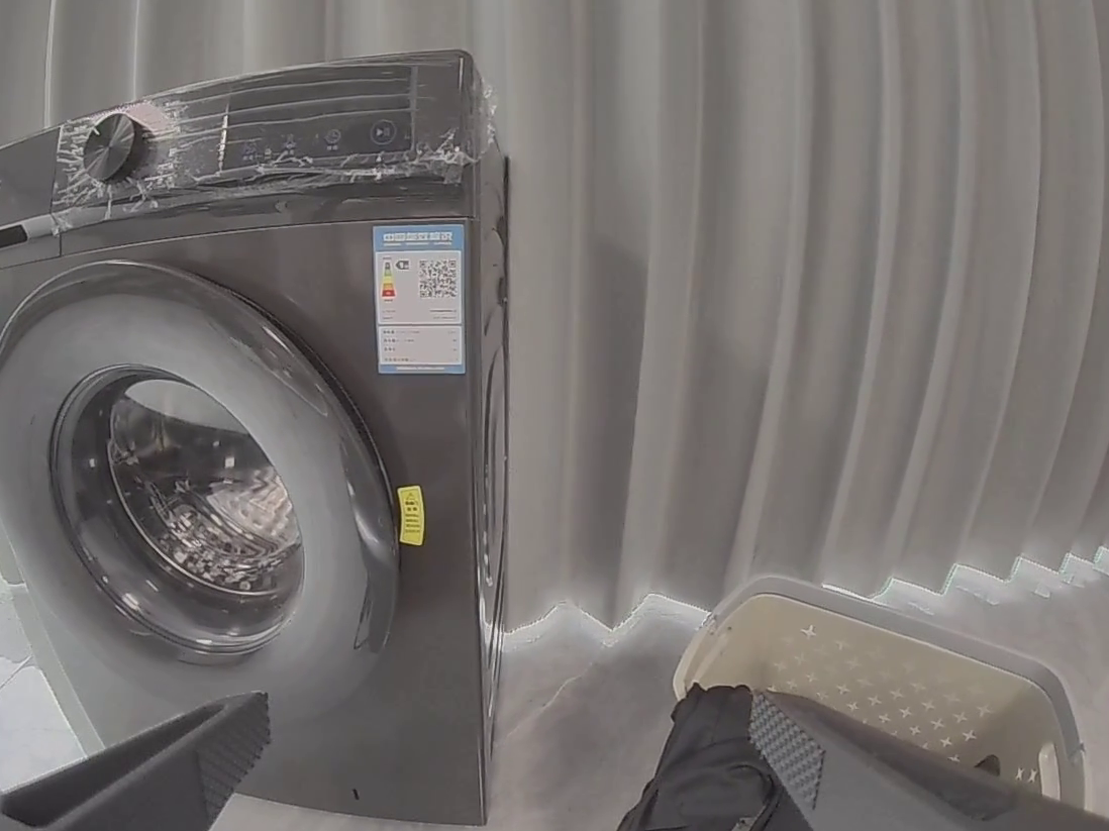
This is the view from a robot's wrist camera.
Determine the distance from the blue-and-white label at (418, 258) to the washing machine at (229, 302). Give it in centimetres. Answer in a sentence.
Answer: The estimated distance from the washing machine at (229, 302) to the blue-and-white label at (418, 258) is 13.9 cm.
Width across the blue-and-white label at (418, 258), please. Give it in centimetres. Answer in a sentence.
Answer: A gripper closing on the blue-and-white label at (418, 258) needs an opening of about 6.6 cm.
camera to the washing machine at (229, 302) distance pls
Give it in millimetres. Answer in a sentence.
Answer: The z-distance from the camera to the washing machine at (229, 302) is 340 mm.
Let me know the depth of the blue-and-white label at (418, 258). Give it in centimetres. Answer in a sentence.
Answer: The blue-and-white label at (418, 258) has a depth from the camera of 36.5 cm.
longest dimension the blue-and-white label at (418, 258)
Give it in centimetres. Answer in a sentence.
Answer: Taking its longest dimension, the blue-and-white label at (418, 258) measures about 10.8 cm.
